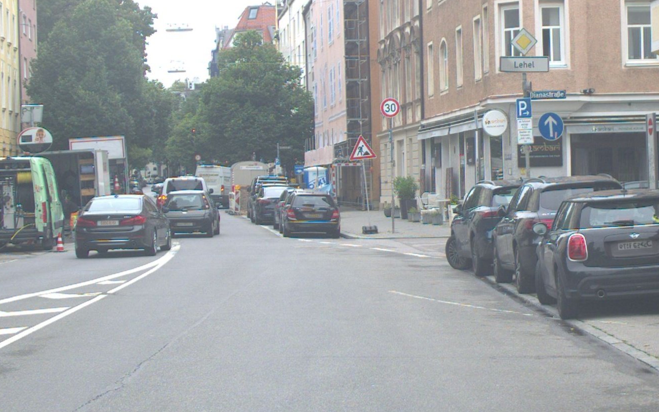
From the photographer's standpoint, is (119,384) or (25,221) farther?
(25,221)

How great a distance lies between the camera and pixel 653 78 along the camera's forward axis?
5181 cm

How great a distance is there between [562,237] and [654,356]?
18.6 feet

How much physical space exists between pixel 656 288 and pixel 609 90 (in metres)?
33.3

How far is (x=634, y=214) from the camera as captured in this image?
1962cm

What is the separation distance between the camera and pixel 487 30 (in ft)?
190

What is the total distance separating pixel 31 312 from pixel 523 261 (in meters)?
7.81

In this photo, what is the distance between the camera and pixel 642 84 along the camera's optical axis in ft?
170

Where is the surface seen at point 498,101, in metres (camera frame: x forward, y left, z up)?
(56.31, -5.55, 3.42)

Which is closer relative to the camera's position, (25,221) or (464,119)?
(25,221)

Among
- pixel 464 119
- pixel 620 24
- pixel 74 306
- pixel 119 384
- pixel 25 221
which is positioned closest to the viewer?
pixel 119 384

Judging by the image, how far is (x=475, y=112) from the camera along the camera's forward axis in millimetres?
59826

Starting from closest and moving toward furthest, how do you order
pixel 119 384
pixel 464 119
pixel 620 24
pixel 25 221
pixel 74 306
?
pixel 119 384 < pixel 74 306 < pixel 25 221 < pixel 620 24 < pixel 464 119

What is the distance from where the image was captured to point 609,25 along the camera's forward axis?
51696 millimetres

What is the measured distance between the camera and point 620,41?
51.7 meters

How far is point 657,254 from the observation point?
19.2 m

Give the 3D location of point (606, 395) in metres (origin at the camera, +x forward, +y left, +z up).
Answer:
(12.68, -2.05, -1.40)

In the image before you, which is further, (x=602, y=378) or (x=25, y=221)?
(x=25, y=221)

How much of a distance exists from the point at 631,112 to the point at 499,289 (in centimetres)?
2654

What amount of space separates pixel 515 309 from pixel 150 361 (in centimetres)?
754

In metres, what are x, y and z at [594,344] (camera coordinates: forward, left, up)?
(17.05, -2.64, -1.37)

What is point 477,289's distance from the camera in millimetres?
26500

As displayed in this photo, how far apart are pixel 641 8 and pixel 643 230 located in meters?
33.8
